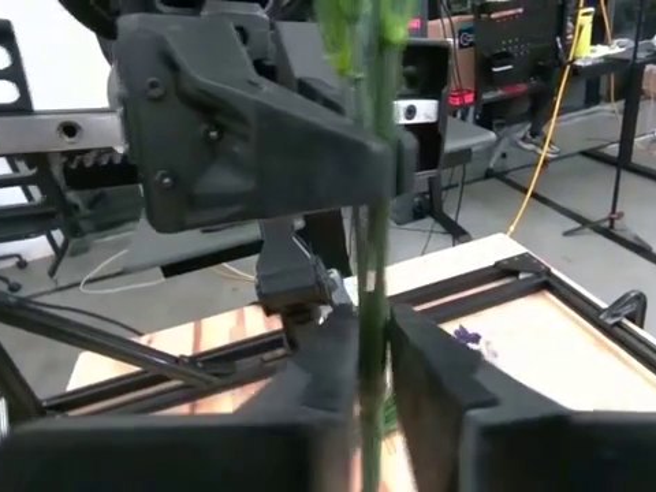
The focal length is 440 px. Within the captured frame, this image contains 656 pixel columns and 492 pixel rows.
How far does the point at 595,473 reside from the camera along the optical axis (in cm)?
3.7

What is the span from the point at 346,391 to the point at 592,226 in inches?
107.48

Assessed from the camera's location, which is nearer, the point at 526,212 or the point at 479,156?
the point at 526,212

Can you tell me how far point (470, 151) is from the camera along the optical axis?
0.898 m

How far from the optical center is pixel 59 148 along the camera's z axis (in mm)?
119

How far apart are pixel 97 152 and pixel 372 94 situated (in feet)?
0.287

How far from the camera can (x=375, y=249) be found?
0.293 ft

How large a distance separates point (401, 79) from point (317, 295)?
39.0cm

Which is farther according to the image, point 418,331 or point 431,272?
point 431,272

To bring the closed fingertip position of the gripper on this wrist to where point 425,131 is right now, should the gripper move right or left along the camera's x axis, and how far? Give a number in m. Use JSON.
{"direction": "right", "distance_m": 0.029}

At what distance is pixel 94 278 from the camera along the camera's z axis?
2871mm

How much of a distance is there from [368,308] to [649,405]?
1.694 feet

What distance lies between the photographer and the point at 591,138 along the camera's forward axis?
3.459 meters

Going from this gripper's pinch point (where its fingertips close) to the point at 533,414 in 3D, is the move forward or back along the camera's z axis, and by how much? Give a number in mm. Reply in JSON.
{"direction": "back", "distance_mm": 53}

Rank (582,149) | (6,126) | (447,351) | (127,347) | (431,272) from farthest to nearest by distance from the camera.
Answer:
(582,149), (431,272), (127,347), (6,126), (447,351)

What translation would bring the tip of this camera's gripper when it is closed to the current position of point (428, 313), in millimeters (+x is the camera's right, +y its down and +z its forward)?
(134, 80, 537)

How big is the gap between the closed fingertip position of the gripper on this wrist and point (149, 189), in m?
0.071

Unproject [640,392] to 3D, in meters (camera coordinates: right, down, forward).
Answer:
(0.343, 0.161, 0.473)

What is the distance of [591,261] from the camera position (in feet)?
6.918

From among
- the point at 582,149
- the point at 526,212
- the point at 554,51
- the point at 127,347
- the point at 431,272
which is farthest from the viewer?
the point at 582,149

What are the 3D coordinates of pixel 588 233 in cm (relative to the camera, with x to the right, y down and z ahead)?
(140.5, -7.0, 234.5)

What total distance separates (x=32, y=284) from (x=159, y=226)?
342.9cm

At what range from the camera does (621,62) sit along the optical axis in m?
2.341

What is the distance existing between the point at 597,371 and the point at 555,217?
2286mm

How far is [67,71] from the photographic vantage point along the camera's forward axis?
256.0cm

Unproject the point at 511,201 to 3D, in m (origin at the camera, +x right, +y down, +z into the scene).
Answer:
(1.181, -0.285, 2.813)

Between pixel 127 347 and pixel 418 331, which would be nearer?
pixel 418 331
